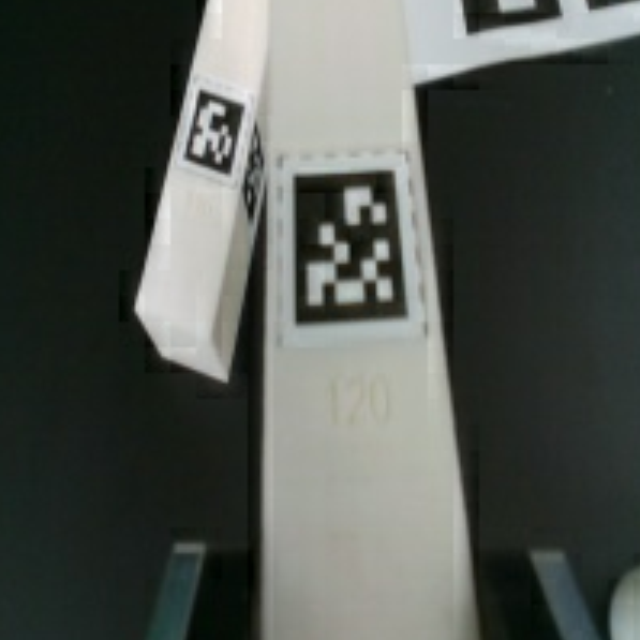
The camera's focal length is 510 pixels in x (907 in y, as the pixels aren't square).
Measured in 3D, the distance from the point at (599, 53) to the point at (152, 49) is 224 millimetres.
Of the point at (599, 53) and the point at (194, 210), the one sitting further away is the point at (599, 53).
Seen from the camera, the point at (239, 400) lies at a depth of 219 millimetres.
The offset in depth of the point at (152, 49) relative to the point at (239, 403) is 44 millimetres.
